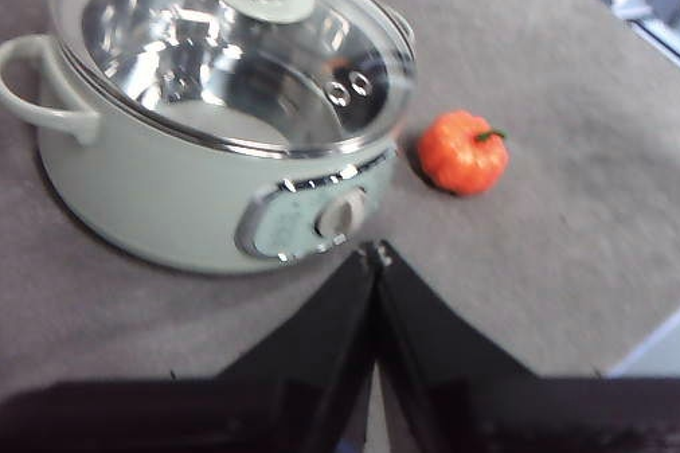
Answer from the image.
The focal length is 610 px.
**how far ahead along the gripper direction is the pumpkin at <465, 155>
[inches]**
About 15.3 inches.

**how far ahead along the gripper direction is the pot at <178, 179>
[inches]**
About 7.6 inches.

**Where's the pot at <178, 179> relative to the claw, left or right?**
Left.

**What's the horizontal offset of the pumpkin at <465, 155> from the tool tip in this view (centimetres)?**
8.2 centimetres to the right.

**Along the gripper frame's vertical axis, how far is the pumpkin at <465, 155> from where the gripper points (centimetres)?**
13.3 centimetres down.

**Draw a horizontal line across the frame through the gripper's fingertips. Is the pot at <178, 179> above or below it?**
Above.

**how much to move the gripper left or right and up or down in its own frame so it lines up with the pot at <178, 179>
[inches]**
4.3 inches to the left, 2.7 inches down.

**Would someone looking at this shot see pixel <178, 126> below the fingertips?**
No.

